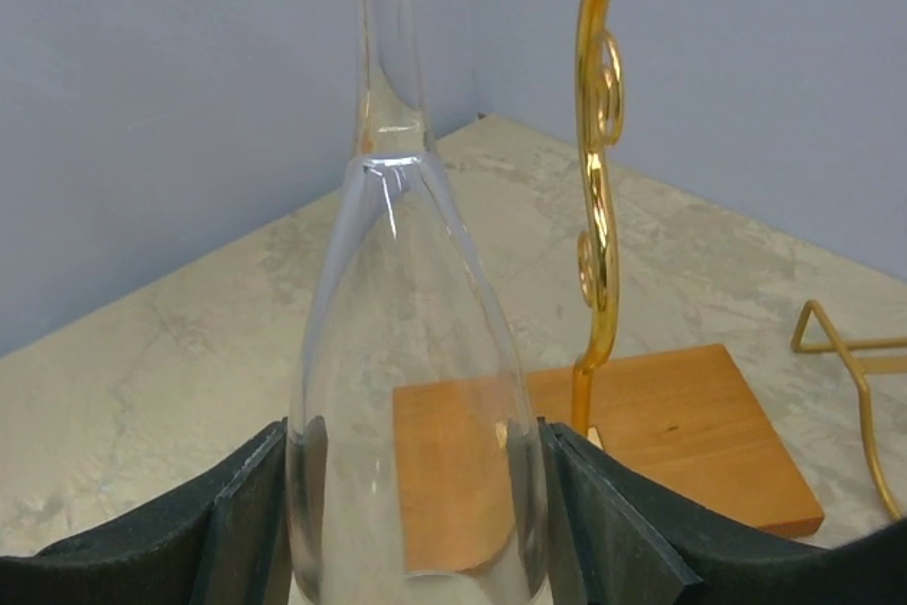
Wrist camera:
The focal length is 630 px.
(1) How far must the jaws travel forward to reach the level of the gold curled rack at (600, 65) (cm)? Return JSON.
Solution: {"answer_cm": 12.5}
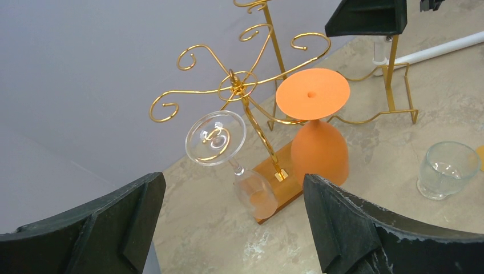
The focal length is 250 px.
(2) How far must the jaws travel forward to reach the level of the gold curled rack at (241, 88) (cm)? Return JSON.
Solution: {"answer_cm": 20.2}
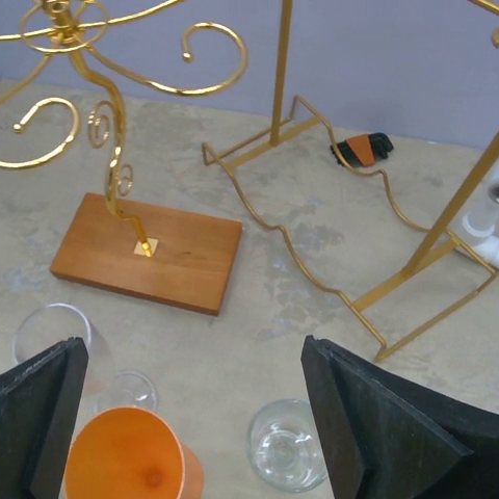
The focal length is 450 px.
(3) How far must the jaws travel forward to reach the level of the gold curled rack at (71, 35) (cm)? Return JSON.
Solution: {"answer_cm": 22.0}
